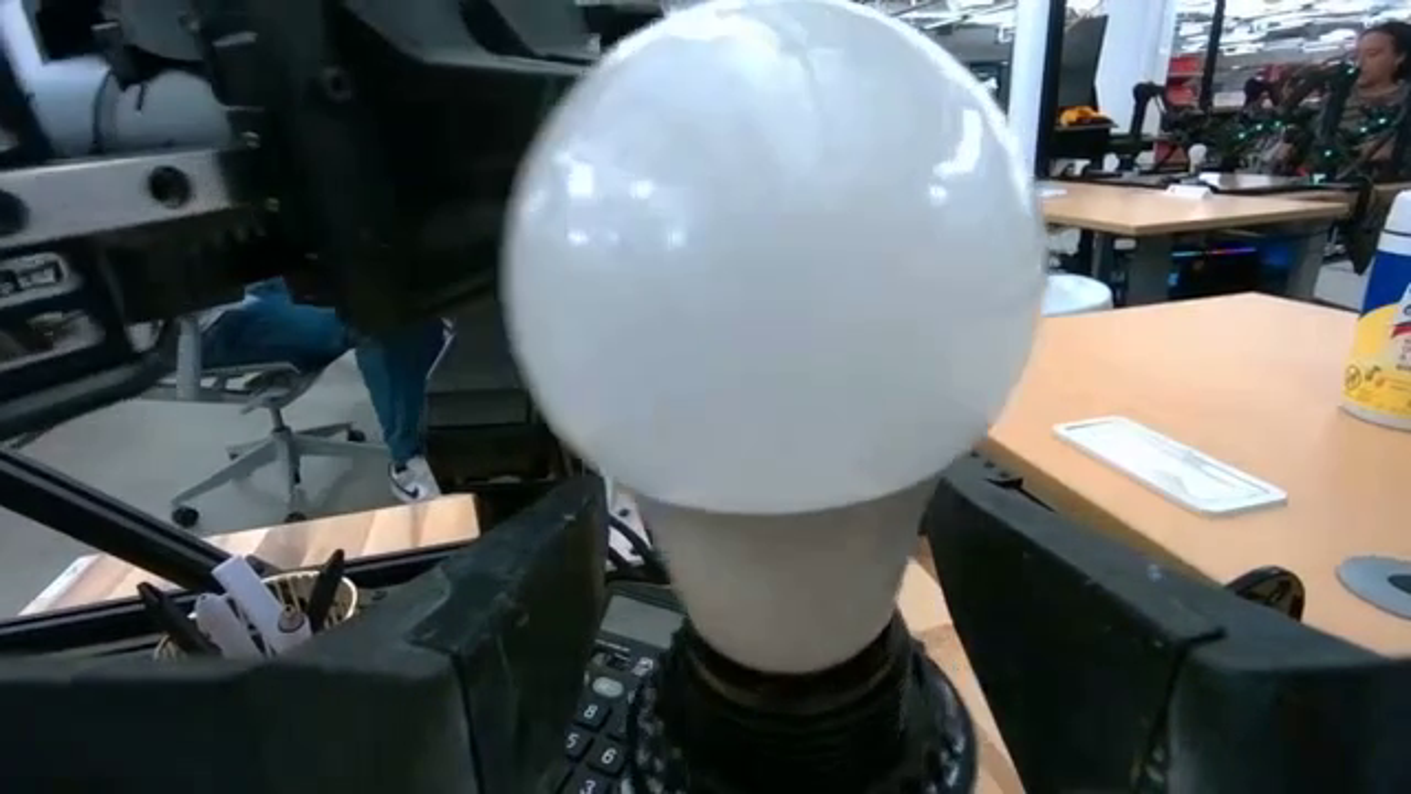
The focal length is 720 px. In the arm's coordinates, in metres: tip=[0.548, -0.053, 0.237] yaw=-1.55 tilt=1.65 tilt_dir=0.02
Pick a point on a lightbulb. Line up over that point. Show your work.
Lightbulb: at (770, 263)
Where the gripper would land: below the picture
Offset right in the picture ≈ 0.000 m
Offset up in the picture ≈ -0.022 m (measured in the arm's xy plane; from this camera angle, the point appears above the landing spot)
Picture right, in the arm's axes = (cos(yaw), sin(yaw)) = (cos(-1.55), sin(-1.55)) = (0.021, -1.000)
Picture up, in the arm's axes = (-sin(yaw), cos(yaw)) = (1.000, 0.021)
Move = offset right × picture right + offset up × picture up = 0.000 × (0.021, -1.000) + (-0.022) × (1.000, 0.021) = (-0.022, 0.000) m
Target = tip + move = (0.548, -0.053) + (-0.022, 0.000) = (0.526, -0.053) m
Distance to move = √((-0.022)² + 0.000²) = 0.022 m
Lined up already (within 0.02 m)? 0.022 ≥ 0.02, so no
